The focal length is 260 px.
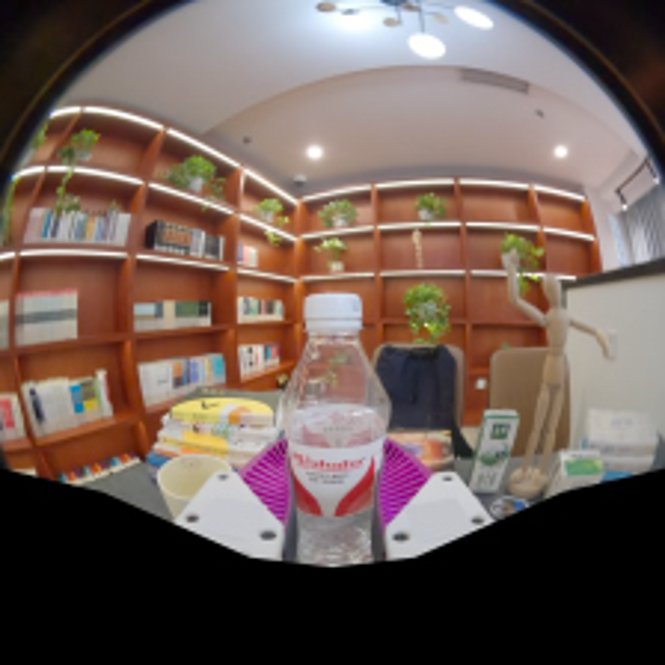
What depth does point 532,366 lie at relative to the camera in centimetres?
74.4

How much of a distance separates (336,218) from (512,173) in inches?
71.63

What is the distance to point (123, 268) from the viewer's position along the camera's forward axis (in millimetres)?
1017

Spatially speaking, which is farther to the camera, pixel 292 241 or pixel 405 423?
pixel 292 241

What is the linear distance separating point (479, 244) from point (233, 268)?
2.047 meters

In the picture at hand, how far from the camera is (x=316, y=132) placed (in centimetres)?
155.6

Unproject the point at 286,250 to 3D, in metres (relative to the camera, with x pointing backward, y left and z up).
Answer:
(-2.629, 0.496, 0.854)

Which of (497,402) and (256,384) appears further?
(256,384)

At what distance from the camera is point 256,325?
210.5 cm

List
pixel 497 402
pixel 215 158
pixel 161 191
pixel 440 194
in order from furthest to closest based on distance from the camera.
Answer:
pixel 440 194 > pixel 215 158 > pixel 161 191 > pixel 497 402

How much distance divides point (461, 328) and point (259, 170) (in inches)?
88.52

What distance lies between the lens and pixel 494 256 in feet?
6.259

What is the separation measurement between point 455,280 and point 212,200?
2020 mm

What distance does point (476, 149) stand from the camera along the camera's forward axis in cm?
150.1

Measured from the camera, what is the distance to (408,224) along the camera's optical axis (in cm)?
204.0

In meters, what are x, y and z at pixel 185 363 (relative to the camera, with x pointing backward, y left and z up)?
(-1.454, 0.941, -0.204)

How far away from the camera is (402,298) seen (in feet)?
7.367

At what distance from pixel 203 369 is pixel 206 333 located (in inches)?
11.54

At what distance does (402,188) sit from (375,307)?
45.54 inches

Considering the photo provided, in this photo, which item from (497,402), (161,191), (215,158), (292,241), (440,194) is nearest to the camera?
(497,402)

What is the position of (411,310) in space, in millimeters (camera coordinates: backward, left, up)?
(-2070, -639, 176)

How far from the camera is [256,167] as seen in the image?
1881 mm

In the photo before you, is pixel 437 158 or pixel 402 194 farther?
pixel 402 194
